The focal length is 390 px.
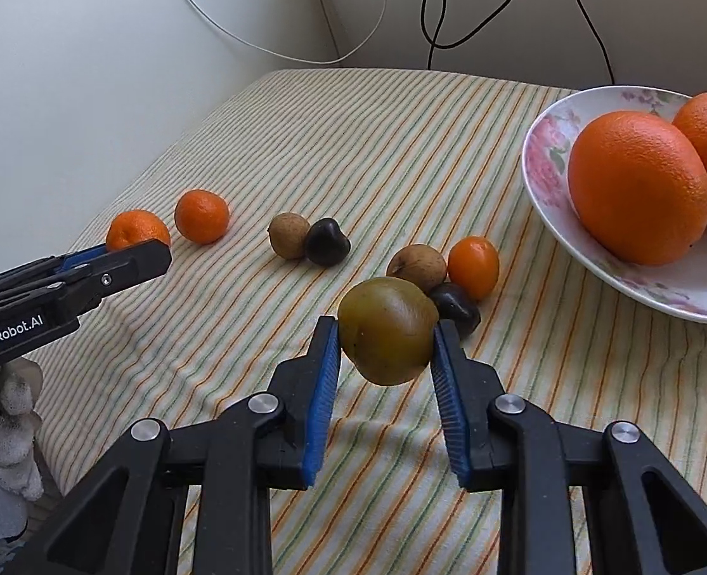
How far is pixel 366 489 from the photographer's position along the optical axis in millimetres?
136

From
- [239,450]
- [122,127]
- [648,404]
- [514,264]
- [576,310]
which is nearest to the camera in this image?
[239,450]

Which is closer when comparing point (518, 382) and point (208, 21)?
point (518, 382)

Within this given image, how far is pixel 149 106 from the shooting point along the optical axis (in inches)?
13.98

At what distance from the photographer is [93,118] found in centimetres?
30.8

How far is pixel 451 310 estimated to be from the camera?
6.14 inches

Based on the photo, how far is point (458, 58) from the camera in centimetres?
42.5

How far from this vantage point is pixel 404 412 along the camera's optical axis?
15.1 cm

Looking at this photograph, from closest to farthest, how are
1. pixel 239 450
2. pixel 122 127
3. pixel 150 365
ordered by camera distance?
1. pixel 239 450
2. pixel 150 365
3. pixel 122 127

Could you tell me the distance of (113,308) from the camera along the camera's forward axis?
24.3cm

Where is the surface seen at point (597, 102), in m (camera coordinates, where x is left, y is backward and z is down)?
(-0.153, -0.189, -0.112)

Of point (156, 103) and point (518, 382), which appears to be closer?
point (518, 382)

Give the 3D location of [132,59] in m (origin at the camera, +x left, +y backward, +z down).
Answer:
(0.243, -0.313, -0.230)

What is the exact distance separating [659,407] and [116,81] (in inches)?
19.39

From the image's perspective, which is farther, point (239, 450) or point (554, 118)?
point (554, 118)

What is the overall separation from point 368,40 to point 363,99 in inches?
9.57

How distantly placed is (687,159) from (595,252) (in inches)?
2.23

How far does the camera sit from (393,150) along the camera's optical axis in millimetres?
260

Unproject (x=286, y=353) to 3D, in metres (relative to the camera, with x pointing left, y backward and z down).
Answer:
(0.032, -0.184, 0.032)

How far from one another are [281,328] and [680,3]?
467 mm

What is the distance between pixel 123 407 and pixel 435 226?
206 mm

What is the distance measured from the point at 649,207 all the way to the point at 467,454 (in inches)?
4.61

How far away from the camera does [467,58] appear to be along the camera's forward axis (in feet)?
1.369
